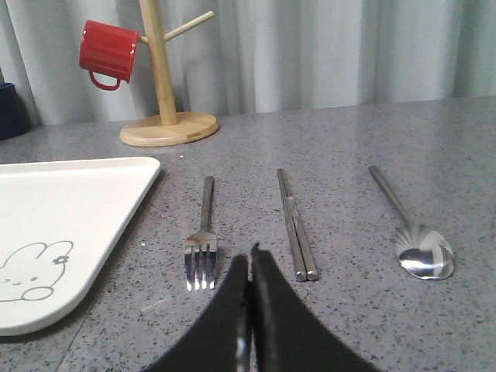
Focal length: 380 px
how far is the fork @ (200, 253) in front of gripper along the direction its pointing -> Around 133 mm
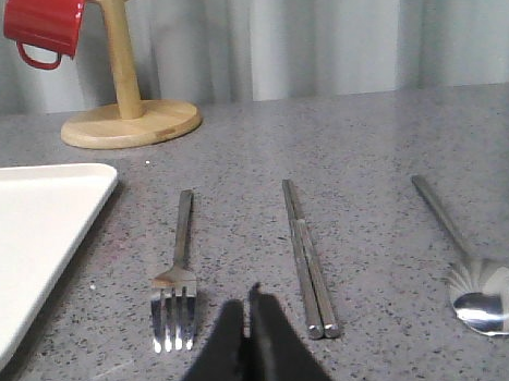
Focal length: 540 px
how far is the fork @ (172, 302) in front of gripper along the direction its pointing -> Around 132 mm
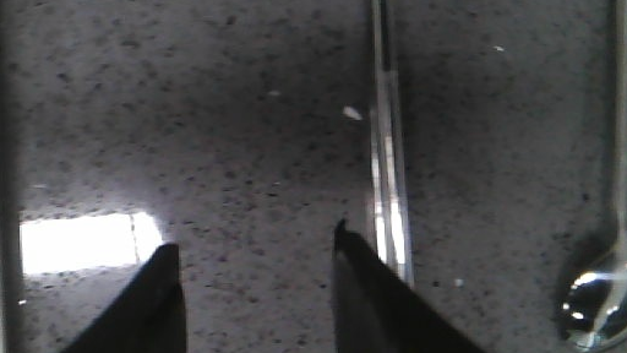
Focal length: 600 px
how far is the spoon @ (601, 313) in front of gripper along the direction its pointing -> Around 98 mm
